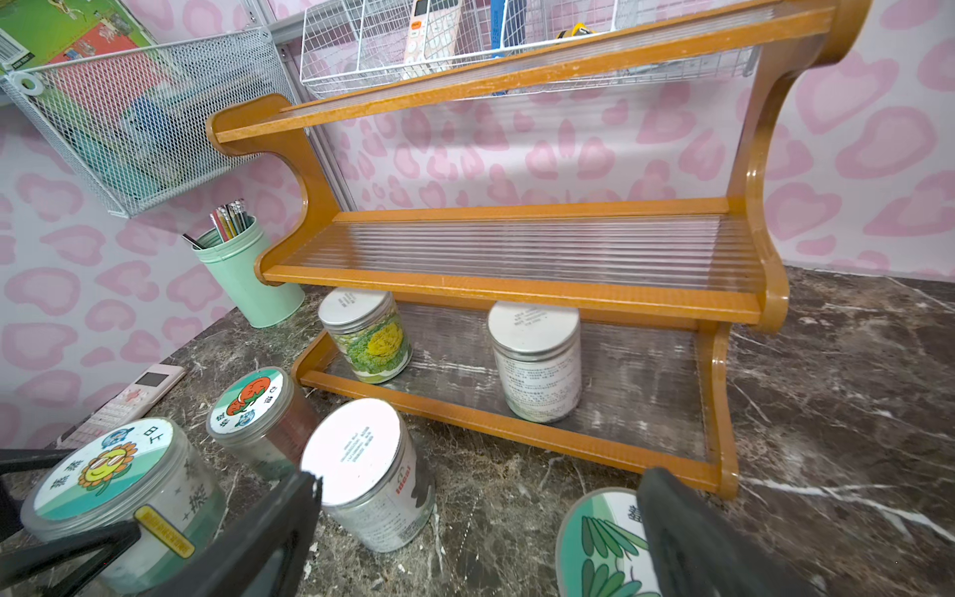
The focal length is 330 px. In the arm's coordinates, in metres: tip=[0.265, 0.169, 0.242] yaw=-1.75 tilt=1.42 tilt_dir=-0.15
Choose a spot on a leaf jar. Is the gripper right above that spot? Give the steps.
Leaf jar: pixel (600, 543)
Spot straight below the gripper: below the picture
Error right in the picture ≈ 0.046 m
Error up in the picture ≈ 0.037 m
Picture right, in the arm's axes = (cos(yaw), sin(yaw)) = (cos(-1.75), sin(-1.75)) = (-0.178, -0.984)
Picture up, in the arm's axes = (-sin(yaw), cos(yaw)) = (0.984, -0.178)
Move = error right × picture right + error up × picture up = 0.046 × (-0.178, -0.984) + 0.037 × (0.984, -0.178) = (0.028, -0.052) m
Goal = tip + move = (0.265, 0.169) + (0.028, -0.052) = (0.293, 0.117) m
Length of the move = √(0.028² + (-0.052)²) = 0.059 m
Lined up (within 0.02 m)? 0.059 ≥ 0.02, so no
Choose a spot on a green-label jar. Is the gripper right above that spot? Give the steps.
Green-label jar: pixel (369, 336)
Spot straight below the gripper: below the picture
Error right in the picture ≈ -0.154 m
Error up in the picture ≈ 0.242 m
Picture right, in the arm's axes = (cos(yaw), sin(yaw)) = (cos(-1.75), sin(-1.75)) = (-0.178, -0.984)
Picture up, in the arm's axes = (-sin(yaw), cos(yaw)) = (0.984, -0.178)
Move = error right × picture right + error up × picture up = -0.154 × (-0.178, -0.984) + 0.242 × (0.984, -0.178) = (0.266, 0.108) m
Goal = tip + move = (0.265, 0.169) + (0.266, 0.108) = (0.531, 0.277) m
Length of the move = √(0.266² + 0.108²) = 0.287 m
Lined up (within 0.02 m)? 0.287 ≥ 0.02, so no
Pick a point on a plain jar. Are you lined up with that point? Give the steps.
Plain jar: pixel (535, 357)
Spot straight below the gripper: below the picture
Error right in the picture ≈ 0.027 m
Error up in the picture ≈ 0.158 m
Picture right, in the arm's axes = (cos(yaw), sin(yaw)) = (cos(-1.75), sin(-1.75)) = (-0.178, -0.984)
Picture up, in the arm's axes = (-sin(yaw), cos(yaw)) = (0.984, -0.178)
Move = error right × picture right + error up × picture up = 0.027 × (-0.178, -0.984) + 0.158 × (0.984, -0.178) = (0.151, -0.055) m
Goal = tip + move = (0.265, 0.169) + (0.151, -0.055) = (0.416, 0.114) m
Length of the move = √(0.151² + (-0.055)²) = 0.161 m
Lined up (within 0.02 m)? 0.161 ≥ 0.02, so no
